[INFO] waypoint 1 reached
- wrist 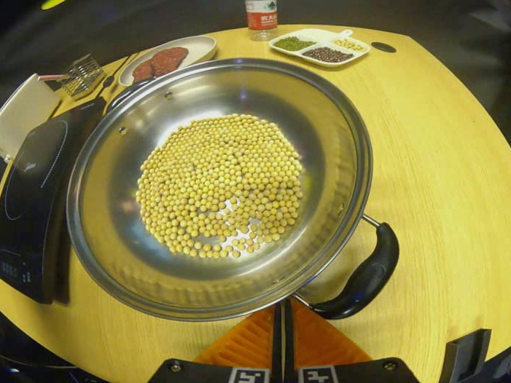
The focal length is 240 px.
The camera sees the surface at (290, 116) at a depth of 21.4cm.
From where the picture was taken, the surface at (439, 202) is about 18.4cm away.
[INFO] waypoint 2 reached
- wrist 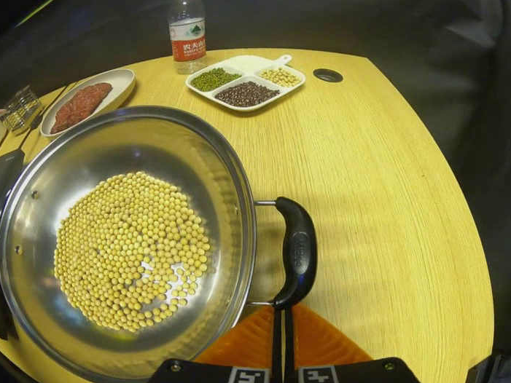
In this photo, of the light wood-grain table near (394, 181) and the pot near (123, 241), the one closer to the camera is the pot.
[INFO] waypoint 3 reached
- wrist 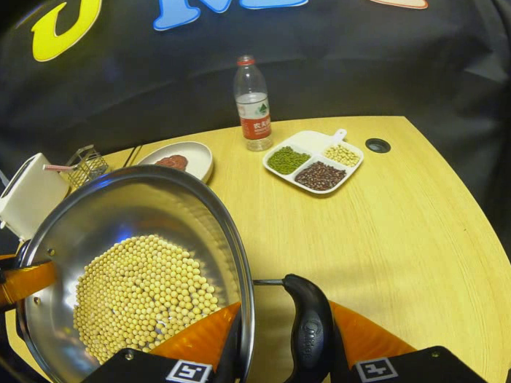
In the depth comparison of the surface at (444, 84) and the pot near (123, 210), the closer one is the pot near (123, 210).
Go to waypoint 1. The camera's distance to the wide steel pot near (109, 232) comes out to 18.0cm.
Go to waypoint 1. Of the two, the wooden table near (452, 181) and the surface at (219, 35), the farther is the surface at (219, 35).
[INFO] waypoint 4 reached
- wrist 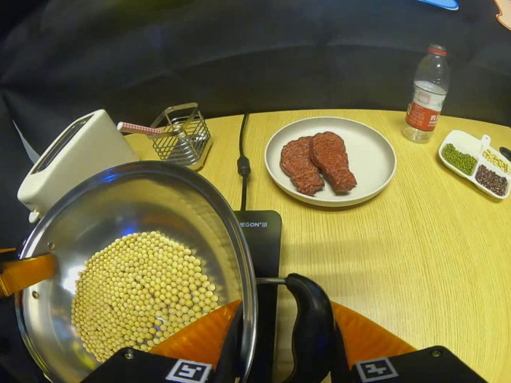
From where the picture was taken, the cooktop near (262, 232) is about 24.3cm away.
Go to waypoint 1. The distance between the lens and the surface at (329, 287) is 16.8cm.
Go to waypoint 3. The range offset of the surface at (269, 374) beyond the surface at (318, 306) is 7.9cm.
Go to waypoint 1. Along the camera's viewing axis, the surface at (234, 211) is 19.6cm out.
